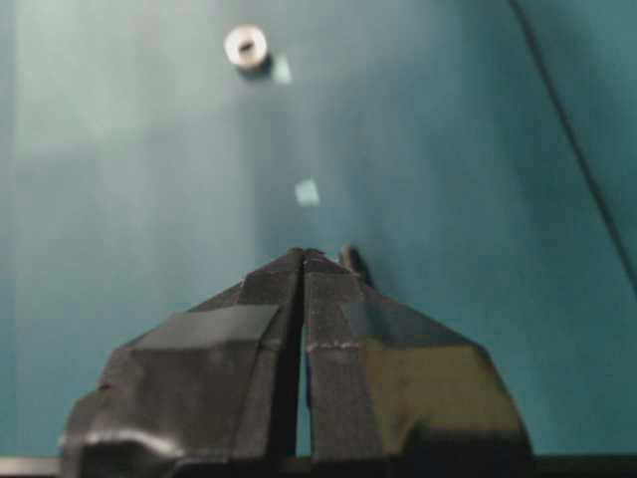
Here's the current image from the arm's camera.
- depth to pixel (342,71) (cm): 39.7
- depth to pixel (526,186) (cm): 35.1
- distance from camera to pixel (384,266) (cm): 34.7
- pixel (342,71) / pixel (384,266) distance (cm): 13.0
- pixel (375,74) z-depth (cm): 39.3
